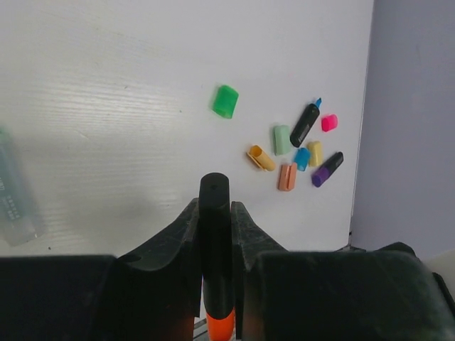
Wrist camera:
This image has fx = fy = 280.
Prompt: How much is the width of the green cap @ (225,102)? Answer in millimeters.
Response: About 24 millimeters.

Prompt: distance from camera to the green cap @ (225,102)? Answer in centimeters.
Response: About 31.3 centimeters.

